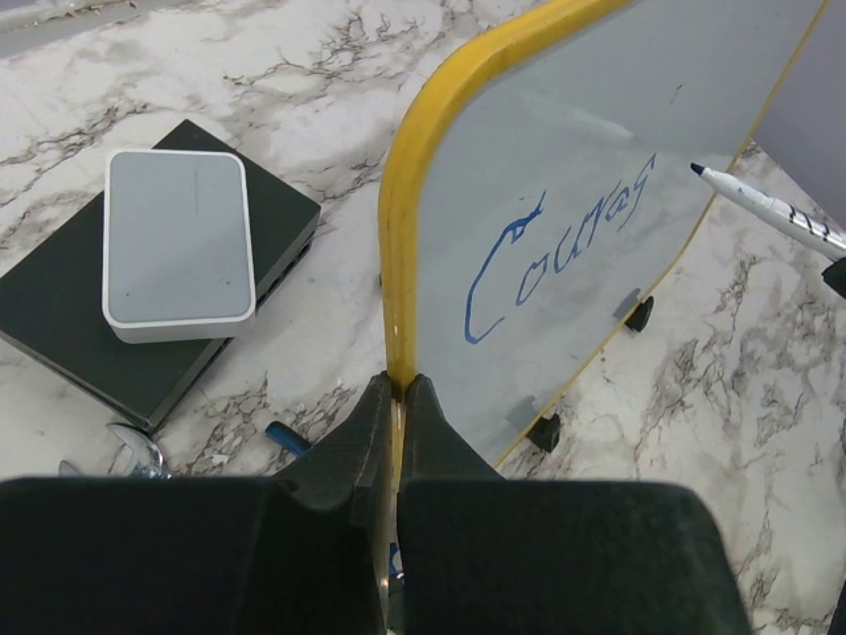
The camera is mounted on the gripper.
fingertip plane to the whiteboard seen at (562,197) (centimetres): 4
the marker seen at (780,214) separation from fingertips (centimetres): 17
the whiteboard seen at (562,197) left or right of hand: right
